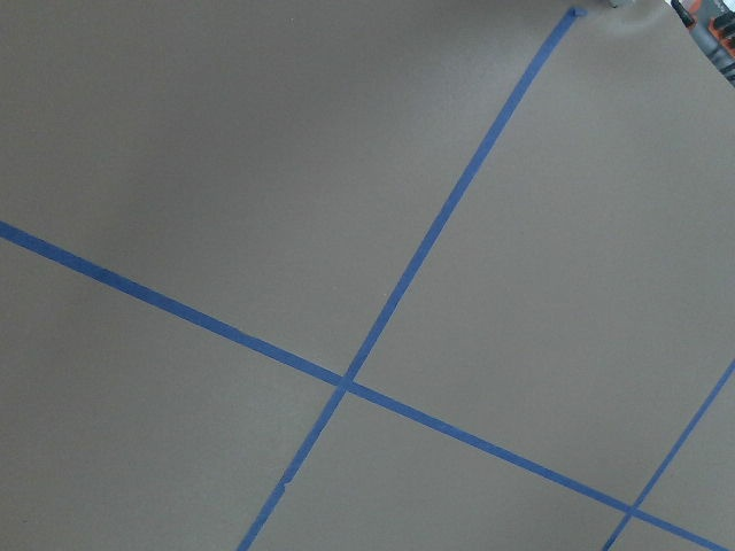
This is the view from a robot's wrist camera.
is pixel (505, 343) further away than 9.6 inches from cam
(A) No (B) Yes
B
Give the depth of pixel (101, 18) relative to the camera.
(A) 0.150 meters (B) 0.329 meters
B
